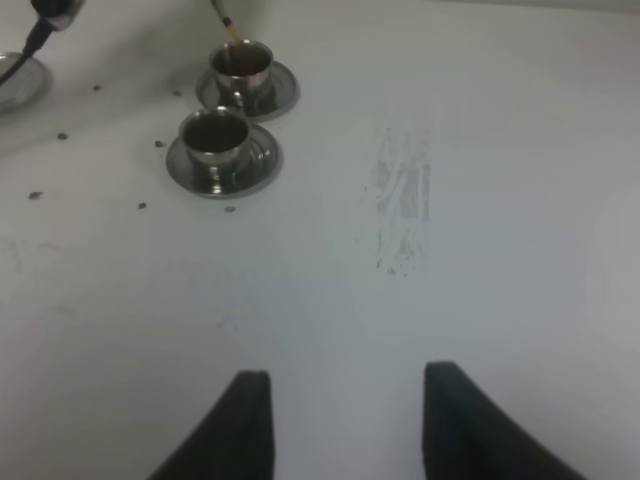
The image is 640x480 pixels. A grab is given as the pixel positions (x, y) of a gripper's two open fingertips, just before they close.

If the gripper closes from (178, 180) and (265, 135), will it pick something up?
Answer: Yes

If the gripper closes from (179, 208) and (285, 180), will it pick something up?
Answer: No

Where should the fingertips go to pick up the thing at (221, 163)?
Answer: [[168, 170], [270, 142]]

